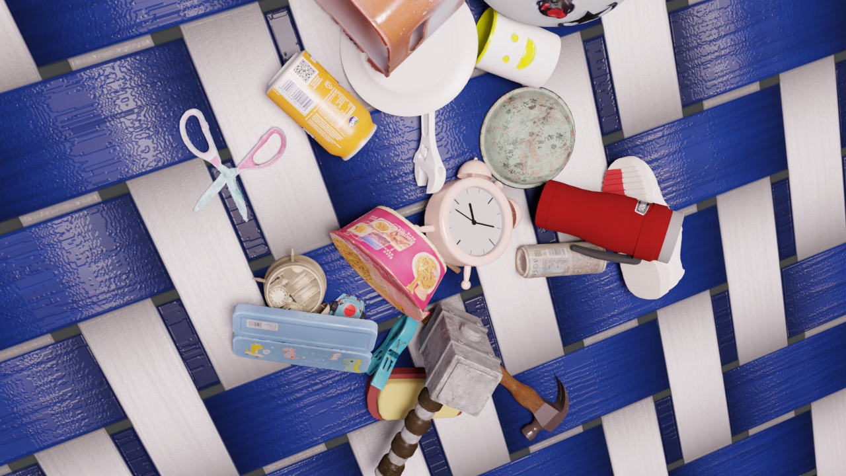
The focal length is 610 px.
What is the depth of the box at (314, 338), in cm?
89.3
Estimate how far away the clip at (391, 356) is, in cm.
96.1
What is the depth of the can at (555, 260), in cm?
97.5
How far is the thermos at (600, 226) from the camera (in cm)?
91.1
